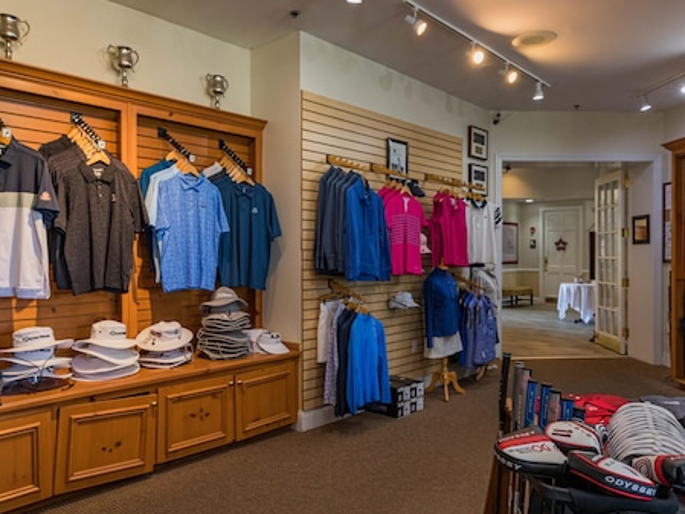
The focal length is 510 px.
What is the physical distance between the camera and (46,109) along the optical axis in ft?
10.9

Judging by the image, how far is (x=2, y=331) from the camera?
3.13 metres

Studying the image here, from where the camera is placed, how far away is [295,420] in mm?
4079

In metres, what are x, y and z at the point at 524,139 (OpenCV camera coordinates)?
(2.30, -1.49, 6.47)

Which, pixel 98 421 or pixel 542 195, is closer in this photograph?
pixel 98 421

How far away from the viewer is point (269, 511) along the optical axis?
9.27ft

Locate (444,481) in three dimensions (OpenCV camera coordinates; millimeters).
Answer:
(640, 1402, 3223)

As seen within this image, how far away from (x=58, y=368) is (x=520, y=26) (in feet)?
13.5

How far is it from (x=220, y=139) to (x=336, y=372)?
2.13m

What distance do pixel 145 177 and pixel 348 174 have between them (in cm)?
157

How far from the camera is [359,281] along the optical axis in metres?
4.49

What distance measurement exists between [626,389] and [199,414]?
4.30m

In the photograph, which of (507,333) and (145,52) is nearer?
(145,52)

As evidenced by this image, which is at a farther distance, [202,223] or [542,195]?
[542,195]

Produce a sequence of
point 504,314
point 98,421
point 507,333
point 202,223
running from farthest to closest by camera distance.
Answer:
point 504,314 > point 507,333 > point 202,223 > point 98,421

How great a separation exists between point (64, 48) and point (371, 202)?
2444mm

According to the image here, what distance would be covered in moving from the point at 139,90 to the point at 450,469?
11.0 feet

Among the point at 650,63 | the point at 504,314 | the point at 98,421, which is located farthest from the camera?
the point at 504,314

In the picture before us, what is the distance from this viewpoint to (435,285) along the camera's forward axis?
4.98m

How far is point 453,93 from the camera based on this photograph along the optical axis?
18.7 ft

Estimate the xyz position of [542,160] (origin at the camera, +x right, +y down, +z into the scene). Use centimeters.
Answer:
(254, -122, 650)

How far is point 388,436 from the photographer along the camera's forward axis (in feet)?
13.1

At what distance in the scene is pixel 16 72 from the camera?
3.02 m
